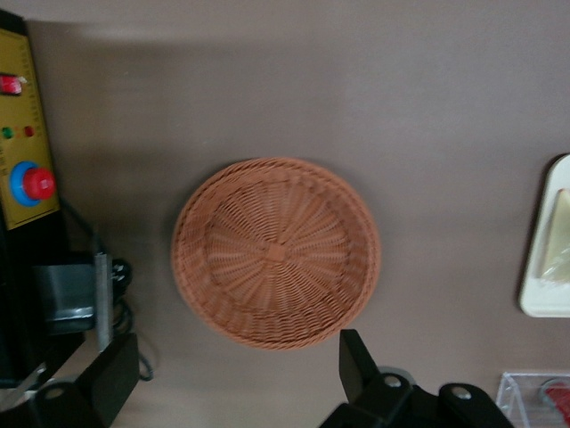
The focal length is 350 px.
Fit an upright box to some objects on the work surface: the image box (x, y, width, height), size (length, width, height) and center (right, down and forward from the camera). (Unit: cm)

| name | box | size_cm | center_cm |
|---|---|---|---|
| round wicker basket | [172, 158, 208, 192] | [28.2, 28.0, 5.8] | [-1.3, 6.0, 51.0] |

